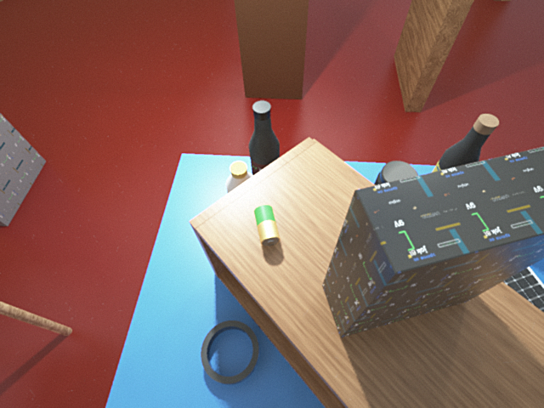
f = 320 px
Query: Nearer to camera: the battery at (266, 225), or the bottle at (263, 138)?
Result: The battery
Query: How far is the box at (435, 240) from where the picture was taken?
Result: Roughly 0.199 m
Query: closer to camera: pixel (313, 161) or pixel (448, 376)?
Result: Pixel (448, 376)
